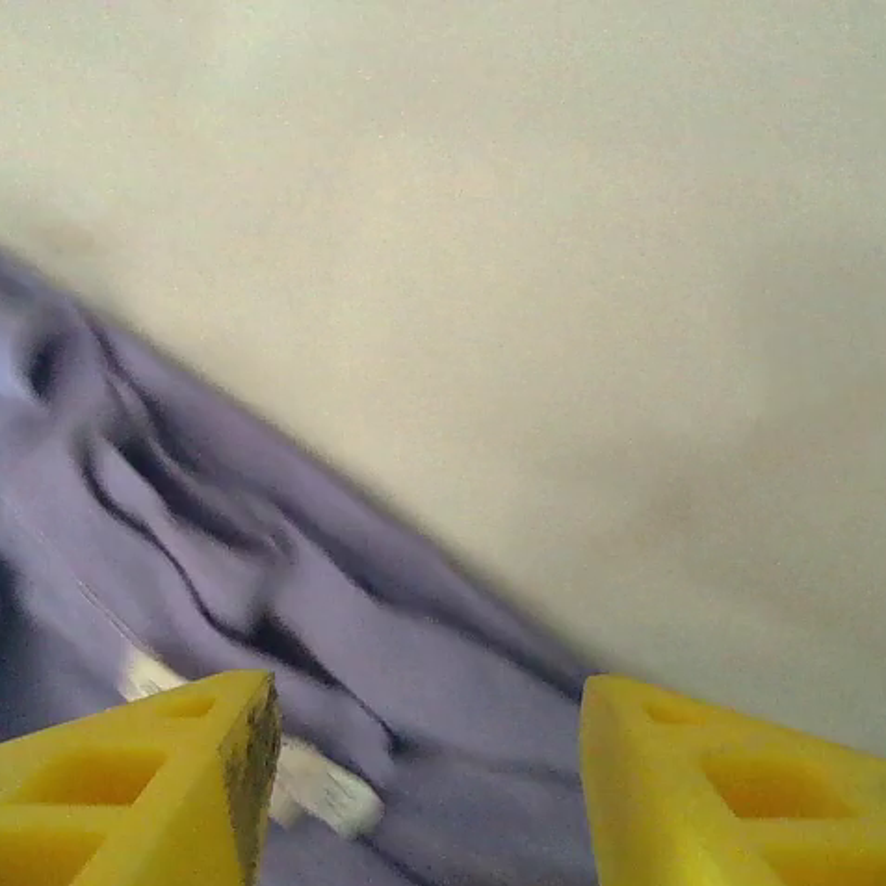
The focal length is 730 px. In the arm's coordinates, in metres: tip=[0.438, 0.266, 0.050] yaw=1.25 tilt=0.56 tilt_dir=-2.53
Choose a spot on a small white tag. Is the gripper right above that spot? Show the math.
Small white tag: at (322, 790)
Spot straight below the gripper: (511, 626)
Gap right in the picture ≈ -0.033 m
Gap up in the picture ≈ -0.035 m
Picture right, in the arm's axes = (cos(yaw), sin(yaw)) = (cos(1.25), sin(1.25)) = (0.315, 0.949)
Picture up, in the arm's axes = (-sin(yaw), cos(yaw)) = (-0.949, 0.315)
Move = gap right × picture right + gap up × picture up = -0.033 × (0.315, 0.949) + (-0.035) × (-0.949, 0.315) = (0.023, -0.042) m
Goal = tip + move = (0.438, 0.266) + (0.023, -0.042) = (0.461, 0.224) m
Length of the move = √(0.023² + (-0.042)²) = 0.048 m
Lined up (within 0.02 m)? 0.048 ≥ 0.02, so no
